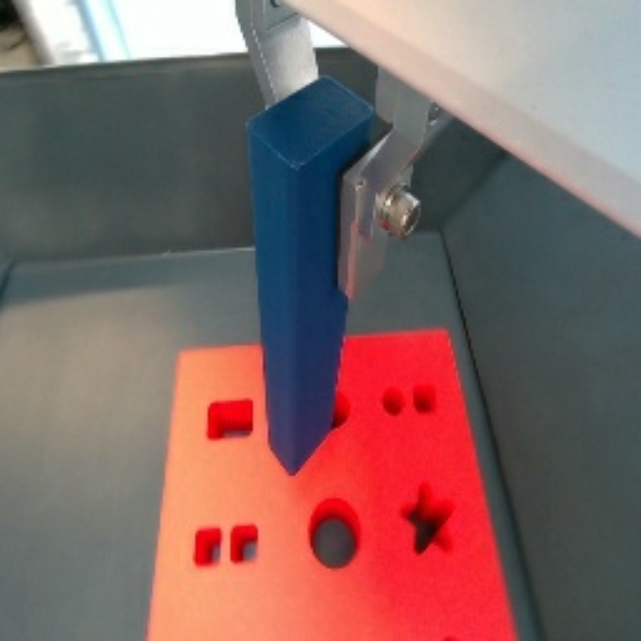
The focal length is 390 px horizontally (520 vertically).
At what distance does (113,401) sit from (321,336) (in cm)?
28.3

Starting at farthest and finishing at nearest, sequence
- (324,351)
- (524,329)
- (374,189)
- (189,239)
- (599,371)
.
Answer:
(189,239) → (524,329) → (599,371) → (324,351) → (374,189)

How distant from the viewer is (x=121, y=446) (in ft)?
1.139

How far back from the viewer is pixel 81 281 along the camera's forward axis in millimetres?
424

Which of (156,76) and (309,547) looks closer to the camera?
(309,547)

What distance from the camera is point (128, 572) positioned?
305 mm

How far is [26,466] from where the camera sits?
0.341 metres

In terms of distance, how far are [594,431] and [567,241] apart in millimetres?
122

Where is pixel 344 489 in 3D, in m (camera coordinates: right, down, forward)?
(0.022, 0.091, 0.280)

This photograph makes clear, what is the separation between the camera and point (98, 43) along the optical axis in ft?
1.265

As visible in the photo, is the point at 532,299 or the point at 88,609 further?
the point at 532,299

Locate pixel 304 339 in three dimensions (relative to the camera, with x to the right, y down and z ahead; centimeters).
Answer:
(-0.4, 0.6, 15.5)

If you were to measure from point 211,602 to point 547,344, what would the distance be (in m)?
0.298

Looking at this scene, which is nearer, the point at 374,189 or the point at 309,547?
the point at 374,189

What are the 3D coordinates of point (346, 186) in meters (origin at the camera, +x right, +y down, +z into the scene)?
(0.010, -0.030, 0.115)

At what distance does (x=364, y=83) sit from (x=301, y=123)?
279 mm

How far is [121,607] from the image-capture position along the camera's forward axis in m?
0.295

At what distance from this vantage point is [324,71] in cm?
35.3

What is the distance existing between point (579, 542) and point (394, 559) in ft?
0.445

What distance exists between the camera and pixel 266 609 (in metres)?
0.250

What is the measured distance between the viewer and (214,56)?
346 millimetres

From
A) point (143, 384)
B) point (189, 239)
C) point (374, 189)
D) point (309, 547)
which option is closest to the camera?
point (374, 189)

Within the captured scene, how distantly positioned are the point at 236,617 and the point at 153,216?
1.005 feet
